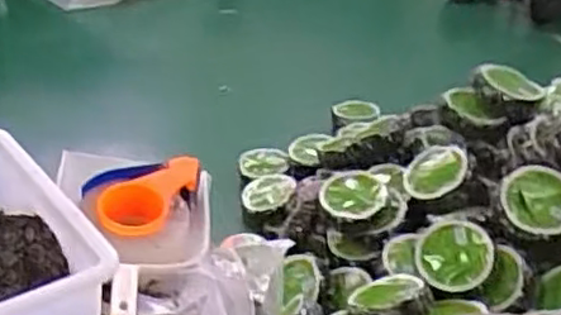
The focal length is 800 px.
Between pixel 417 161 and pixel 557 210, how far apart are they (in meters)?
0.388

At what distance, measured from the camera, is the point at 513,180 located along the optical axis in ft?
6.128

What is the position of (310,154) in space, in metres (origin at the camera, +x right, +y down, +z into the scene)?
(0.092, -0.007, 2.555)

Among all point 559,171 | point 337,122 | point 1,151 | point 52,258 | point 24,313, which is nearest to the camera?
point 24,313

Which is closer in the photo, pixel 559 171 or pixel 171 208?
pixel 171 208

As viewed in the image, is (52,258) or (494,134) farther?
(494,134)

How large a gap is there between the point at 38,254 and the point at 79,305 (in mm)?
143

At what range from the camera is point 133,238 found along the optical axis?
90.4 centimetres

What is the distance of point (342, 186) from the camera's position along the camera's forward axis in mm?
1997

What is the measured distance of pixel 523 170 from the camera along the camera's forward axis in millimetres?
1878

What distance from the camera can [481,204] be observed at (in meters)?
1.982

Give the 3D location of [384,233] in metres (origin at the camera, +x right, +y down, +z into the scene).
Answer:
(0.248, 0.185, 1.984)

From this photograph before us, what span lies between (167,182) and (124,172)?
5.8 centimetres

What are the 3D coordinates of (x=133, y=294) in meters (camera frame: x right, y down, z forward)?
(-0.150, 0.140, 0.801)

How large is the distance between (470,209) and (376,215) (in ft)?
0.720

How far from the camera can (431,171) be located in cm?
205.8

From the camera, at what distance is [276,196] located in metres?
2.298

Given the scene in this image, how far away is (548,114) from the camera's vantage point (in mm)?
2049

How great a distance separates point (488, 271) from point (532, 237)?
12.3 centimetres

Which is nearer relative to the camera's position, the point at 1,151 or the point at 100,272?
the point at 100,272

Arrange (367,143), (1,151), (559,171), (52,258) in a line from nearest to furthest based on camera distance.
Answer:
(52,258)
(1,151)
(559,171)
(367,143)

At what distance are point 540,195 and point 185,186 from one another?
1131mm

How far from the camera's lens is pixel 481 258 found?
5.899 feet
